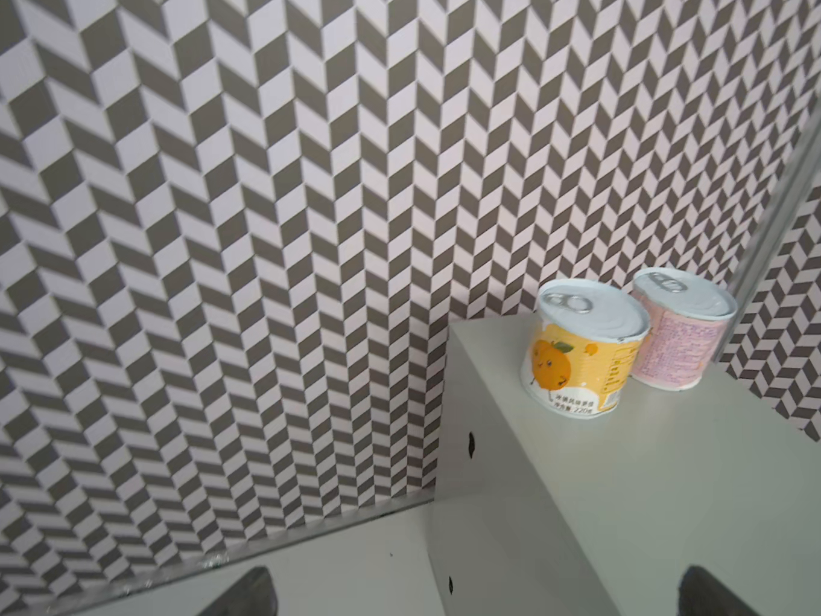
**Along the gripper's forward direction, how far do the fingertips have left to the can at (595, 324)? Round it. Tell me briefly.**
7 inches in the pointing direction.

**Gripper pointing at the can at (595, 324) with under 1 inch of offset from its axis?**
No

